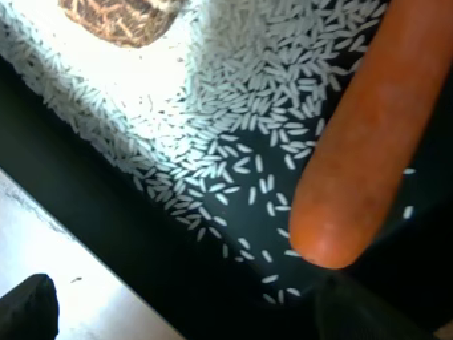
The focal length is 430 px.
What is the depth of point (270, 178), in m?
0.169
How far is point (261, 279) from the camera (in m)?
0.182
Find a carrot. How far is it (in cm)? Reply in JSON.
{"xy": [348, 186], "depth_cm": 13.9}
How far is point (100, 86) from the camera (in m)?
0.161
